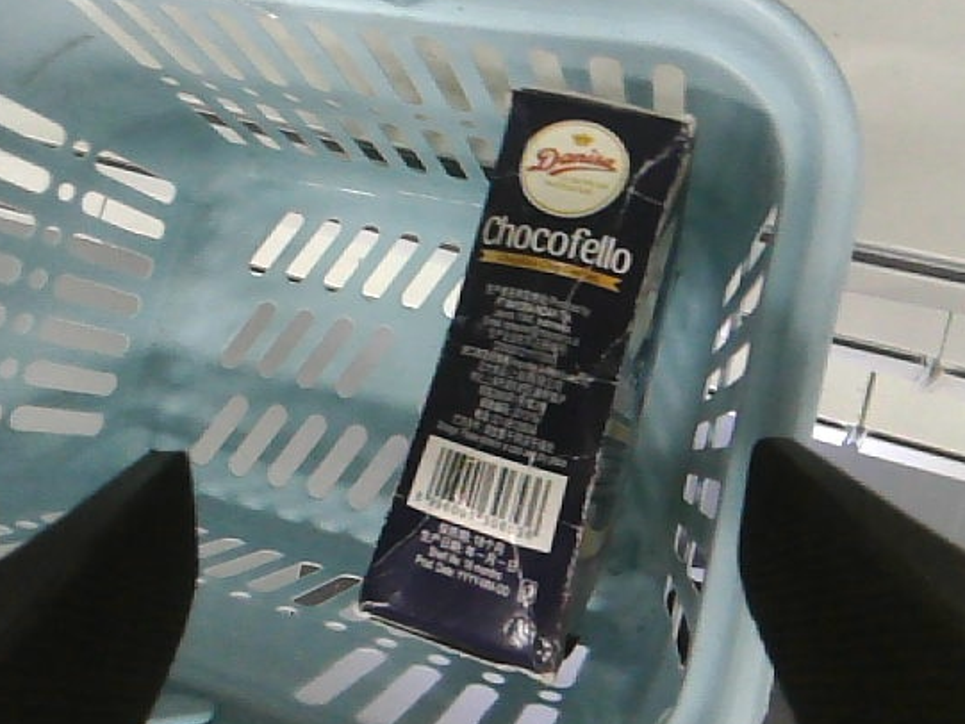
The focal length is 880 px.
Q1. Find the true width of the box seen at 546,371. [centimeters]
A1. around 3.8 centimeters

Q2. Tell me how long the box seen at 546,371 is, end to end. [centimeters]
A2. around 11.7 centimeters

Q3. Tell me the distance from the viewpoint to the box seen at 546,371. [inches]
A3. around 6.9 inches

